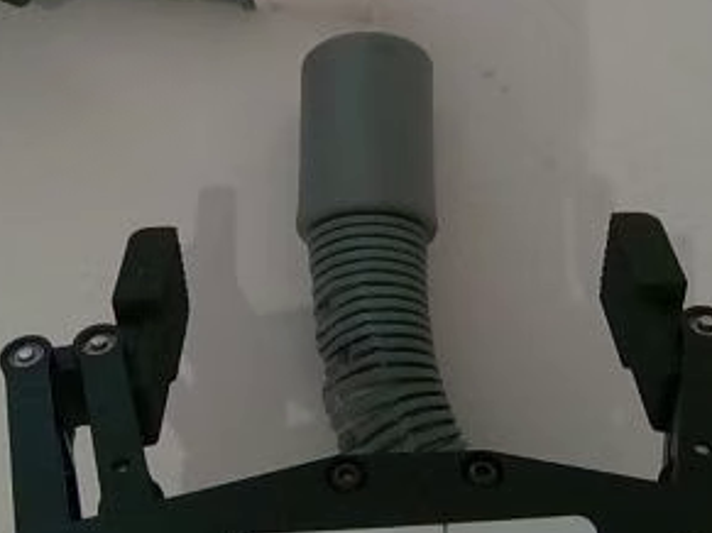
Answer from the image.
1. What distance separates point (20, 377) from the camera in cm? Leave out the unit.
14.7
2. I'd like the distance from the camera to the plain cuff @ (368, 123). [cm] Leave out the unit.
16.5
3. Can you tell me whether the plain-cuffed hose @ (378, 333) or point (539, 504) is closer to the camera?
point (539, 504)
4. which is nearer, point (336, 353) or point (458, 353)
point (336, 353)
5. Work out how far point (458, 353) is from point (593, 333). [cm] Leave out the unit.
2.5
6. Straight-line distance, the plain cuff @ (368, 123) to the plain-cuffed hose @ (378, 333) in cm? Leave out the unit.
3.8
7. What's the z-distance of point (593, 333) from the camera in cm? Leave out the unit.
17.8
